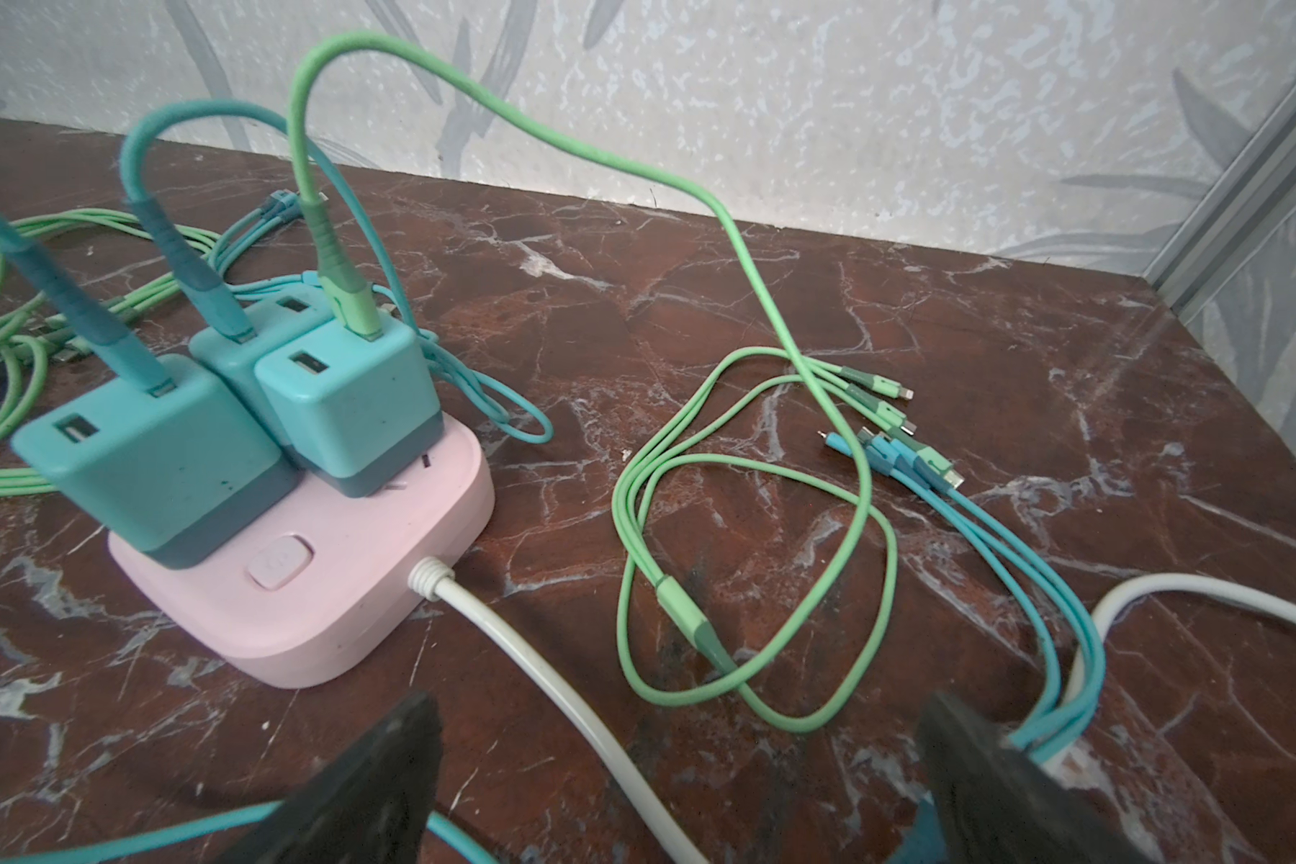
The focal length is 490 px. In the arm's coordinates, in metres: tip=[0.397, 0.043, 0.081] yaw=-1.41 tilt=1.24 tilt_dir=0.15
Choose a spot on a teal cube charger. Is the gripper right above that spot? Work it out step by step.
Teal cube charger: at (352, 394)
Going straight down, the gripper lands at: (657, 786)
Gap right in the image ≈ -0.094 m
Gap up in the image ≈ 0.080 m
Image right, in the arm's axes = (cos(yaw), sin(yaw)) = (cos(-1.41), sin(-1.41)) = (0.160, -0.987)
Image up, in the arm's axes = (-sin(yaw), cos(yaw)) = (0.987, 0.160)
Move = gap right · image right + gap up · image up = -0.094 · (0.160, -0.987) + 0.080 · (0.987, 0.160) = (0.064, 0.106) m
Goal = tip + move = (0.397, 0.043) + (0.064, 0.106) = (0.461, 0.149) m
Length of the move = √(0.064² + 0.106²) = 0.124 m
Lined up (within 0.02 m)? 0.124 ≥ 0.02, so no
